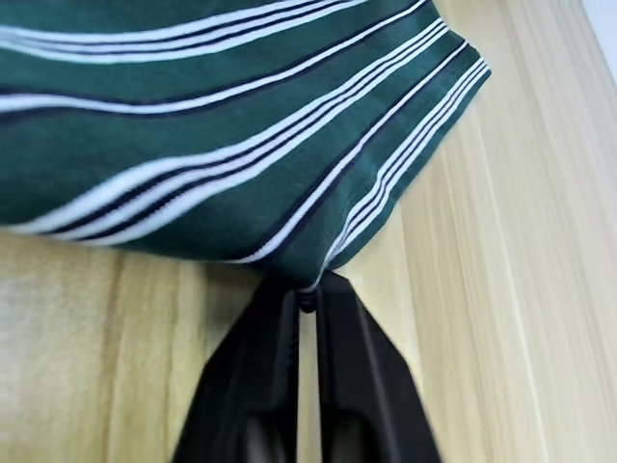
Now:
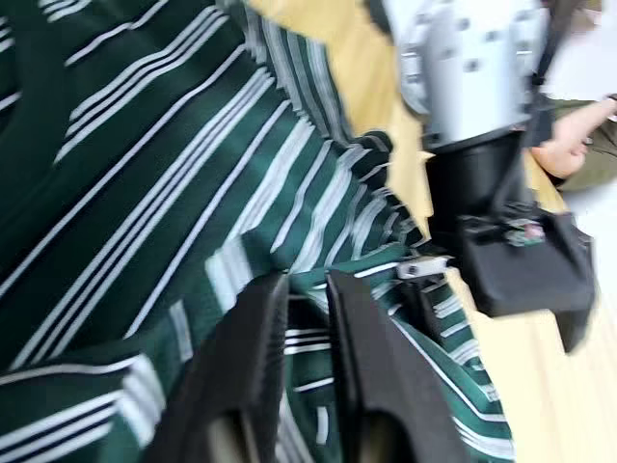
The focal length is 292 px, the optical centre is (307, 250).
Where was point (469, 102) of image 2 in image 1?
out of view
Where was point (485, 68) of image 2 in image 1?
out of view
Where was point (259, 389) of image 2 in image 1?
on the gripper
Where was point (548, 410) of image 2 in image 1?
[532, 111]
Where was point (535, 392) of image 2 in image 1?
[516, 90]
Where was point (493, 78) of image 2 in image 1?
out of view
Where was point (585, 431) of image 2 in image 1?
[579, 146]
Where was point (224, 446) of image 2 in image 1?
on the gripper
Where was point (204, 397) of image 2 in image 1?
on the gripper
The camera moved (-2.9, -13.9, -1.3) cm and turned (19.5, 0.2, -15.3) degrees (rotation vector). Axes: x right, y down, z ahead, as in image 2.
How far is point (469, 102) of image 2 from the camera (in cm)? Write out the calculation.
Match in image 1: out of view, so can't triangulate
Depth ≈ 13.7 cm
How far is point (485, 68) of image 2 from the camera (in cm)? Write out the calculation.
Match in image 1: out of view, so can't triangulate
Depth ≈ 13.1 cm
